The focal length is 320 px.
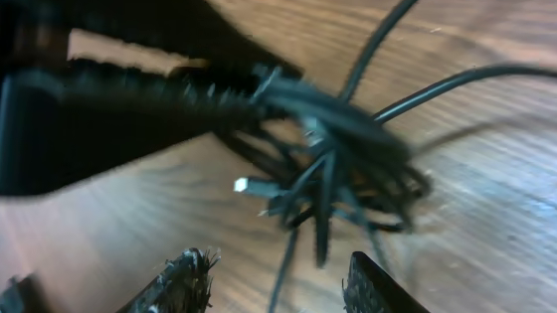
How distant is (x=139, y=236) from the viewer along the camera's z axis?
11.15 inches

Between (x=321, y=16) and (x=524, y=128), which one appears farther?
(x=321, y=16)

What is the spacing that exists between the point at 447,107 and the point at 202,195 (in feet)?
0.600

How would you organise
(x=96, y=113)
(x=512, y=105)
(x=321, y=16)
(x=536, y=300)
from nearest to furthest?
1. (x=96, y=113)
2. (x=536, y=300)
3. (x=512, y=105)
4. (x=321, y=16)

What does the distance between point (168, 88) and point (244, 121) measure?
0.023 m

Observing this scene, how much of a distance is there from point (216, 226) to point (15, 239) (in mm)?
321

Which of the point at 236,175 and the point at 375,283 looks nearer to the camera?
the point at 375,283

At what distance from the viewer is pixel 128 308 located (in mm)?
62

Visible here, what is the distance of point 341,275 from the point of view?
188mm

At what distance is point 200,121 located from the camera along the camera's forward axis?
0.072m

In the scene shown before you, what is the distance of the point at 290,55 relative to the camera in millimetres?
244

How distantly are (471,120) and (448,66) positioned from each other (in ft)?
0.118

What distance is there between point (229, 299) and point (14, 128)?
0.670ft

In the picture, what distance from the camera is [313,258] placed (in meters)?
0.199

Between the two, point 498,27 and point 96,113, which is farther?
point 498,27

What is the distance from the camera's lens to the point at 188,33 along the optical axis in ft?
0.206

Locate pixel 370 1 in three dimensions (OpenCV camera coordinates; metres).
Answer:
(0.064, -0.108, 0.219)

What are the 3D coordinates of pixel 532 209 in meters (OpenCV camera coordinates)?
(0.120, 0.025, 0.150)

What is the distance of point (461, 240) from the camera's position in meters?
0.162

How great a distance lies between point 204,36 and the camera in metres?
0.066

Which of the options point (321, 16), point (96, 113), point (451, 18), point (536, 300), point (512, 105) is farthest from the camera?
point (321, 16)

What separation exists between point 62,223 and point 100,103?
0.371 meters

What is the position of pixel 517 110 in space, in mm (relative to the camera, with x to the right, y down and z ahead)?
(122, -23, 161)
